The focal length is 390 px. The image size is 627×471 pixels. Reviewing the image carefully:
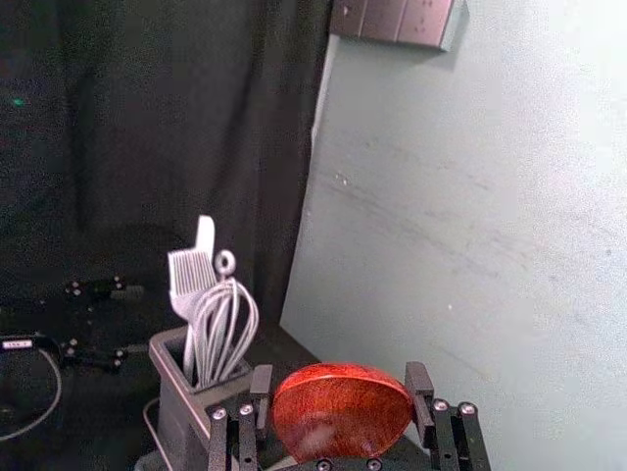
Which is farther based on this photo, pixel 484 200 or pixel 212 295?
pixel 484 200

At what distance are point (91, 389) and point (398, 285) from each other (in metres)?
0.575

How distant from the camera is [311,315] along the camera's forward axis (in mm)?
1015

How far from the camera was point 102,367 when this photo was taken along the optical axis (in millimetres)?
370

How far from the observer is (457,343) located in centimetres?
73.8

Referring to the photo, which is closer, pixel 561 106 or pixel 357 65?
pixel 561 106

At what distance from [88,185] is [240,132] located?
12.77 inches

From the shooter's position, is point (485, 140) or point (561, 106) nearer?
point (561, 106)

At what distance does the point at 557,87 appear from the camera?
56.8 cm

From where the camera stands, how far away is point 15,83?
1.962 ft

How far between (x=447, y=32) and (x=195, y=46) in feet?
1.506

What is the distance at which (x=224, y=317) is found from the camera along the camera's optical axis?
1.015ft

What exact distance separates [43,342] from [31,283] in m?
0.316

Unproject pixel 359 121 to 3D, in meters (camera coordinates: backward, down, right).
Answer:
(-0.823, -0.246, 0.099)

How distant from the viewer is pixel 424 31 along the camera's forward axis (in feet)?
2.170

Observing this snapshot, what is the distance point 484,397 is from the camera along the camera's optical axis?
71.6cm

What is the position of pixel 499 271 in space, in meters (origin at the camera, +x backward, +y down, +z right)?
(-0.664, 0.060, 0.322)

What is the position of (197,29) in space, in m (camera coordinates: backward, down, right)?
(-0.719, -0.388, -0.217)

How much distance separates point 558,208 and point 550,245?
60 mm

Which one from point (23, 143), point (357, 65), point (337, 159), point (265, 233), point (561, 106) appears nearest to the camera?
point (561, 106)

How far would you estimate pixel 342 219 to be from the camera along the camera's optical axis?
2.935 feet

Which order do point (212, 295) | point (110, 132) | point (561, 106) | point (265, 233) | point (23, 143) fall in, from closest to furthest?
1. point (212, 295)
2. point (561, 106)
3. point (23, 143)
4. point (110, 132)
5. point (265, 233)

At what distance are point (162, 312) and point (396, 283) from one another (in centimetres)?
46.4
